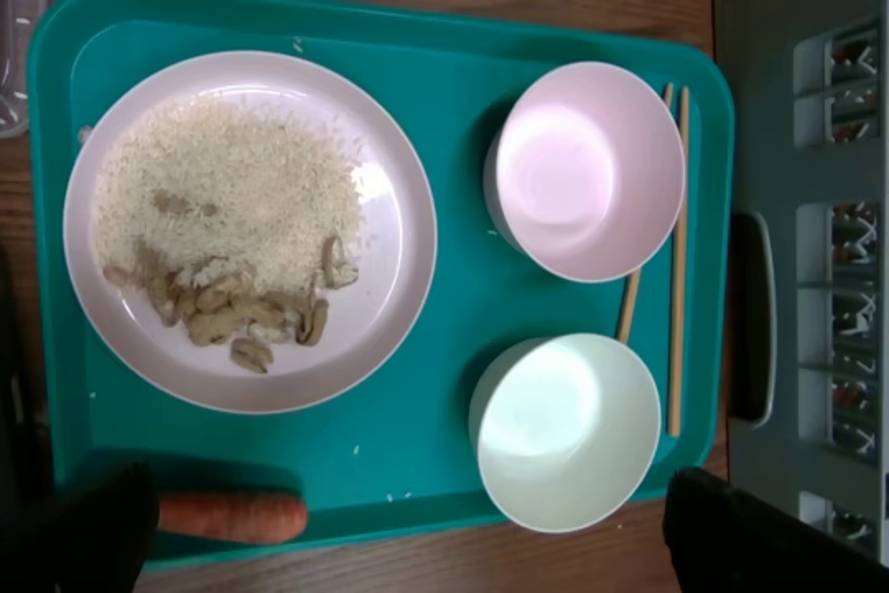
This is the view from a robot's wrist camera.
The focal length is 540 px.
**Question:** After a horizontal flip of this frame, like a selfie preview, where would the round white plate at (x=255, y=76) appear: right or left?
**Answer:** Right.

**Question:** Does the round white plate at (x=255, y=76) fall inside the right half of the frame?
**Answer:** No.

